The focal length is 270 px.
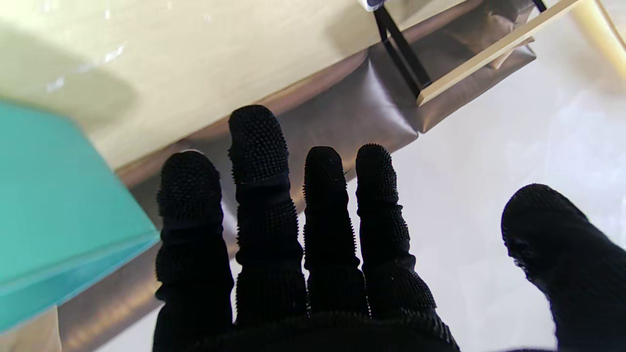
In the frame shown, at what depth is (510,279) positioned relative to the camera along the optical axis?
0.518m

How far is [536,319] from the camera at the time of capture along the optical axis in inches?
19.81

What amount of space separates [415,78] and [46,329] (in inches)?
24.42

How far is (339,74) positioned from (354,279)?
0.508 meters

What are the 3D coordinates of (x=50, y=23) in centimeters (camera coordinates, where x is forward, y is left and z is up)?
(17.4, 17.9, 10.0)

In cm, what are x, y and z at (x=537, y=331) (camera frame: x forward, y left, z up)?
(49.9, -41.3, -30.0)

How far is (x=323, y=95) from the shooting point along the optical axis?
0.542 metres

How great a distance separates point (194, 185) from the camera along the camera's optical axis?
8.4cm

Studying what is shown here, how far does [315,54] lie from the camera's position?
1.495 feet

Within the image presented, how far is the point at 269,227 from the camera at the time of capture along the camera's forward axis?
8.3 cm

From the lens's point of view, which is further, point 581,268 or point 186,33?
point 186,33

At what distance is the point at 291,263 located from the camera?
8.5cm

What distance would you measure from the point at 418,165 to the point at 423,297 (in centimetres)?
48.5

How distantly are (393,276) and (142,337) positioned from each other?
18.57 inches

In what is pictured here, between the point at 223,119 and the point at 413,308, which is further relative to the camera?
the point at 223,119

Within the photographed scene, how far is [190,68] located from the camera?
303 mm

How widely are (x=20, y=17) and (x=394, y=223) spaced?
0.822 feet

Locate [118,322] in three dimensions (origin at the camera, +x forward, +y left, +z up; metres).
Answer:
(0.399, 0.304, -0.225)

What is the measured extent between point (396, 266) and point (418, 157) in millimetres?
483

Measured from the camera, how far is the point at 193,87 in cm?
34.0

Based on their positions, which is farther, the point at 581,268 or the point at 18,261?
the point at 18,261

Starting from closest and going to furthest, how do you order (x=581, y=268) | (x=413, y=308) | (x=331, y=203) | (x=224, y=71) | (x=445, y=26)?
(x=581, y=268)
(x=413, y=308)
(x=331, y=203)
(x=224, y=71)
(x=445, y=26)

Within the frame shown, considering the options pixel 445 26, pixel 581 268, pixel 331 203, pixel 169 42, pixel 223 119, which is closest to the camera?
pixel 581 268
